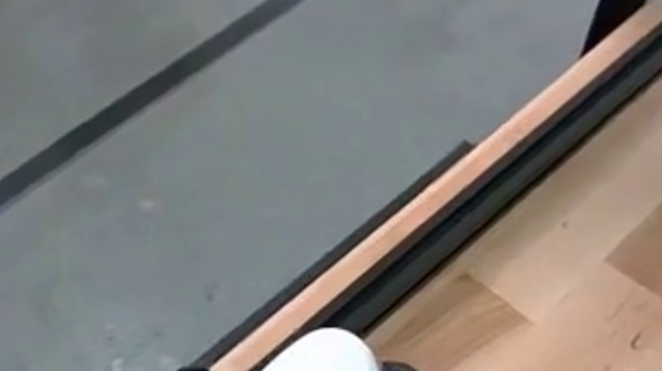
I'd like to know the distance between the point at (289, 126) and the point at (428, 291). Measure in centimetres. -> Somewhere around 119.4 centimetres.
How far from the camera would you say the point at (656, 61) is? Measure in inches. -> Approximately 16.4 inches.
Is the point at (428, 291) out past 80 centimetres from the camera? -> nope
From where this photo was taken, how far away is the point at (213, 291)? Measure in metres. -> Approximately 1.284 metres.
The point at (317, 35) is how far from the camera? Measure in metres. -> Looks like 1.681 metres.
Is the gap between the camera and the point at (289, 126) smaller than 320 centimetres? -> yep
